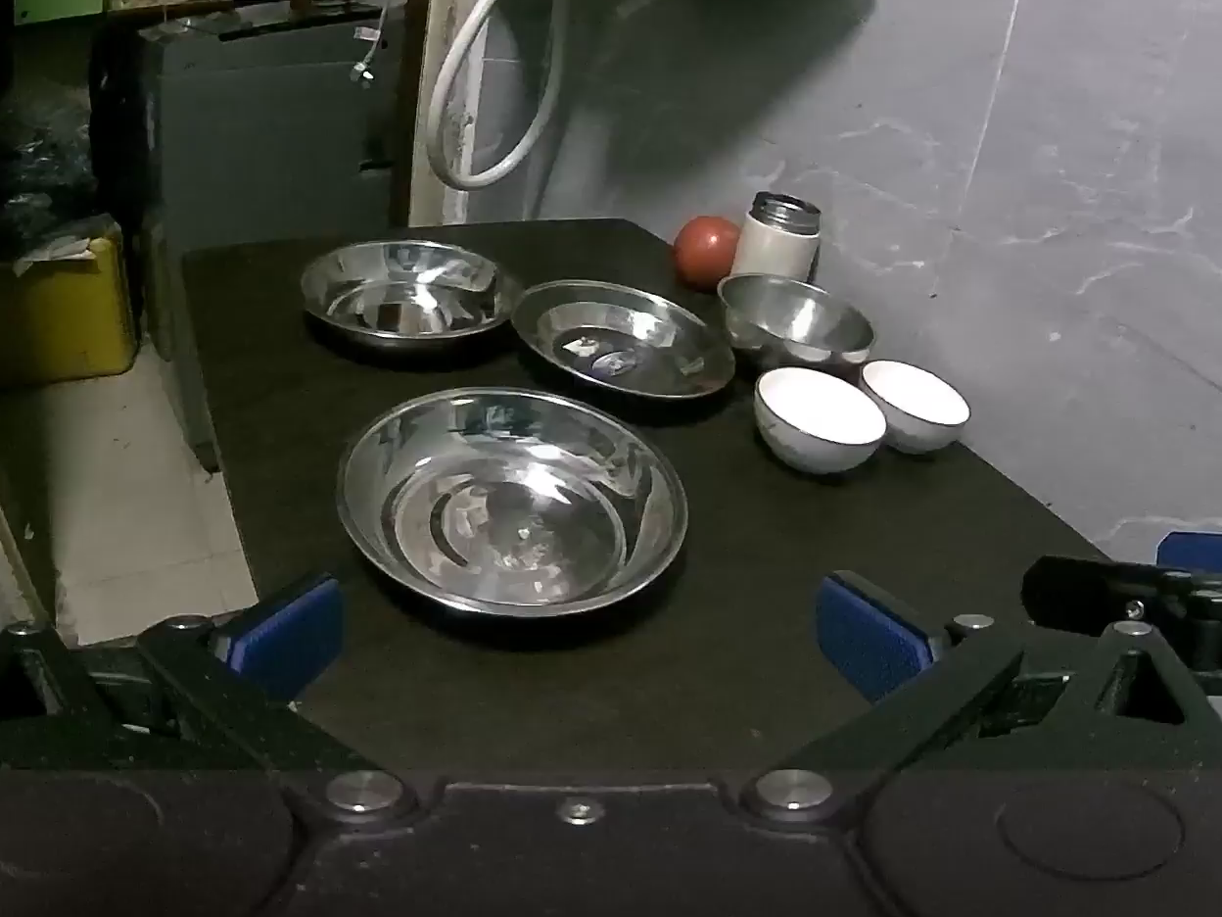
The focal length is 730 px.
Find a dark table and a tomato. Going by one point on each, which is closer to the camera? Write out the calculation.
Dark table: at (769, 650), depth: about 31.0 cm
Tomato: at (705, 250), depth: about 62.6 cm
Compare the depths: 31.0 < 62.6
Closer to the camera: dark table
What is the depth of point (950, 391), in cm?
48.9
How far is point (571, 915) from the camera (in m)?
0.045
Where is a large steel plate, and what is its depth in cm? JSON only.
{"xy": [511, 498], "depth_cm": 36.0}
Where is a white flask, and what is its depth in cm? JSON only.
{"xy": [780, 238], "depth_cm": 56.5}
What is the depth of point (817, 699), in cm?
28.9
